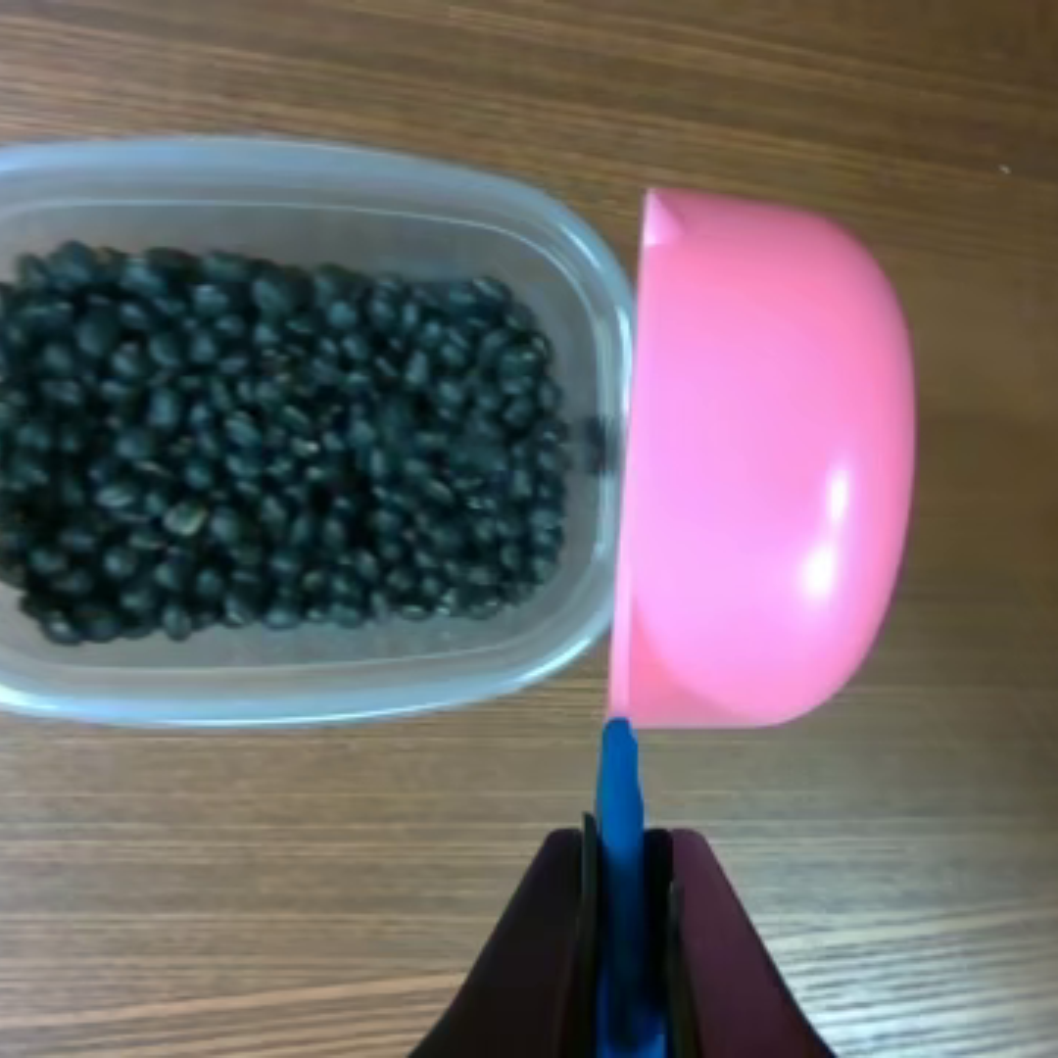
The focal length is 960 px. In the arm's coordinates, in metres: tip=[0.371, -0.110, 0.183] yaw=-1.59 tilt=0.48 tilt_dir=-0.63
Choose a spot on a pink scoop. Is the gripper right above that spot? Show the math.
Pink scoop: at (727, 398)
Going straight down, the gripper lands at: (472, 658)
Offset right in the picture ≈ 0.010 m
Offset up in the picture ≈ 0.047 m
Picture right, in the arm's axes = (cos(yaw), sin(yaw)) = (cos(-1.59), sin(-1.59)) = (-0.019, -1.000)
Picture up, in the arm's axes = (-sin(yaw), cos(yaw)) = (1.000, -0.019)
Move = offset right * picture right + offset up * picture up = 0.010 * (-0.019, -1.000) + 0.047 * (1.000, -0.019) = (0.047, -0.011) m
New position = tip + move = (0.371, -0.110) + (0.047, -0.011) = (0.418, -0.121) m
Distance to move = sqrt(0.047^2 + (-0.011)^2) = 0.048 m
Lined up (within 0.02 m)? 0.048 >= 0.02, so no
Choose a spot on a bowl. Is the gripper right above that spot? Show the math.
Bowl: at (307, 204)
Going straight down, the gripper lands at: (472, 658)
Offset right in the picture ≈ -0.035 m
Offset up in the picture ≈ 0.099 m
Picture right, in the arm's axes = (cos(yaw), sin(yaw)) = (cos(-1.59), sin(-1.59)) = (-0.019, -1.000)
Picture up, in the arm's axes = (-sin(yaw), cos(yaw)) = (1.000, -0.019)
Move = offset right * picture right + offset up * picture up = -0.035 * (-0.019, -1.000) + 0.099 * (1.000, -0.019) = (0.100, 0.033) m
New position = tip + move = (0.371, -0.110) + (0.100, 0.033) = (0.471, -0.077) m
Distance to move = sqrt(0.100^2 + 0.033^2) = 0.105 m
Lined up (within 0.02 m)? 0.105 >= 0.02, so no
